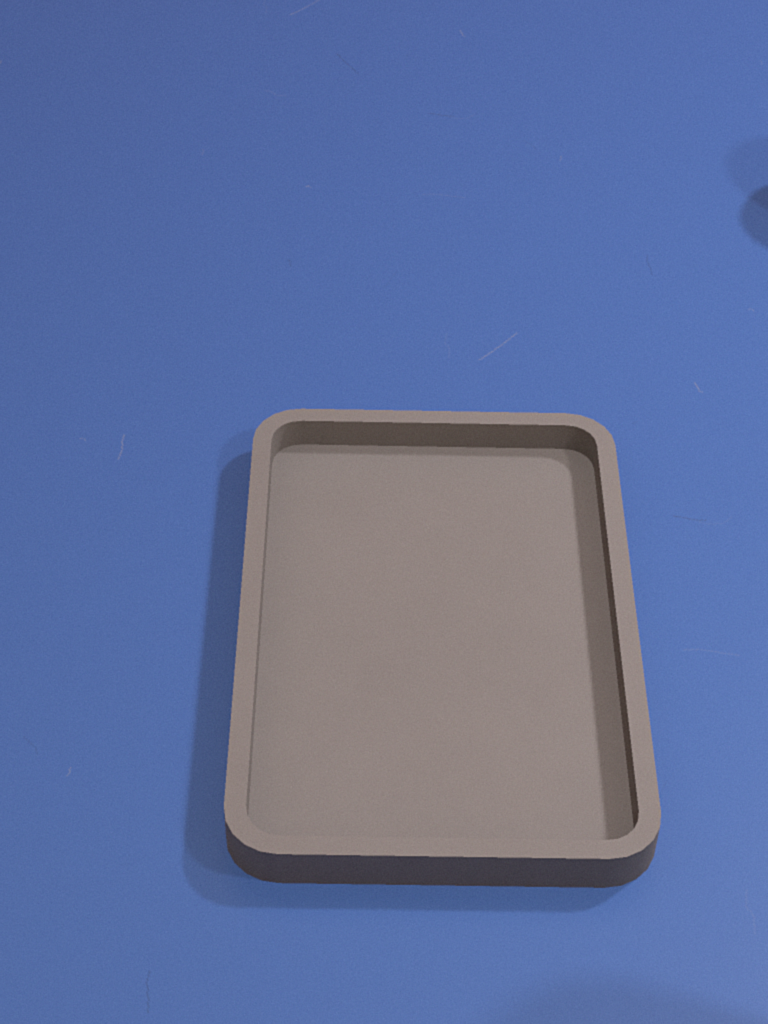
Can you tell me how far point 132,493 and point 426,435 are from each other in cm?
10.5

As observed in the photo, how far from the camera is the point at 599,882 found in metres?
0.54

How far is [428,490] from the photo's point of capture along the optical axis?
2.140 ft

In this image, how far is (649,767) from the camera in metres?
0.55

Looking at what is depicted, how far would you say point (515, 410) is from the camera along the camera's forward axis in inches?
27.08

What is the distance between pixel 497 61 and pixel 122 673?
0.39 meters

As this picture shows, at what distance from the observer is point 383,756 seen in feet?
1.87

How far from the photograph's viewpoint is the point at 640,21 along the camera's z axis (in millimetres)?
888

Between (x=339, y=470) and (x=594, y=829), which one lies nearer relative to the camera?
(x=594, y=829)

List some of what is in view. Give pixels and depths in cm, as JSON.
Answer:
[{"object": "tray", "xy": [438, 656], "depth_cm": 59.8}]

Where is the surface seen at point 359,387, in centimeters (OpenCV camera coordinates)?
(-0.9, -4.6, 69.5)

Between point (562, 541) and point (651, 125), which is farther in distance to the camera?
point (651, 125)

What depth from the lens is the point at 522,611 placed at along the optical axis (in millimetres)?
613

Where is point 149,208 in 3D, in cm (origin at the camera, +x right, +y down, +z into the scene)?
(-9.7, -12.5, 77.3)

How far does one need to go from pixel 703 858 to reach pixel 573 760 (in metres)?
0.05

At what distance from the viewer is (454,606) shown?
61.4 centimetres

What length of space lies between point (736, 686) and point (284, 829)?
15.3 centimetres

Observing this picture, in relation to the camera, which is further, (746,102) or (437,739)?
(746,102)
